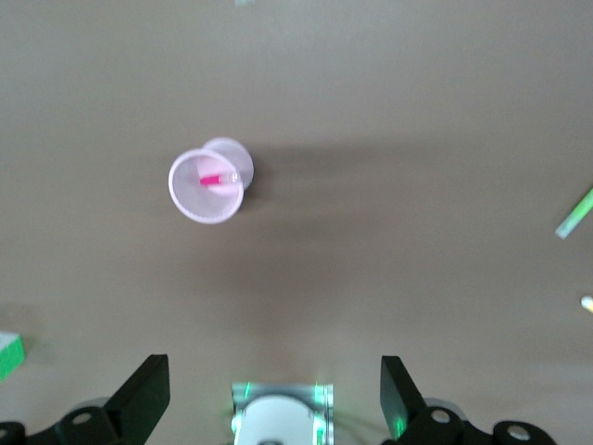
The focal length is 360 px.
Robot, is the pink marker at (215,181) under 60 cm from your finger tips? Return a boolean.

True

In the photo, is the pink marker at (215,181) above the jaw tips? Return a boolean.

True

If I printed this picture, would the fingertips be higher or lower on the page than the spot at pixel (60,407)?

Higher

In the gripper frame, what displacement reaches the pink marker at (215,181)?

11.1 cm to the left / 9.6 cm up / 36.2 cm forward

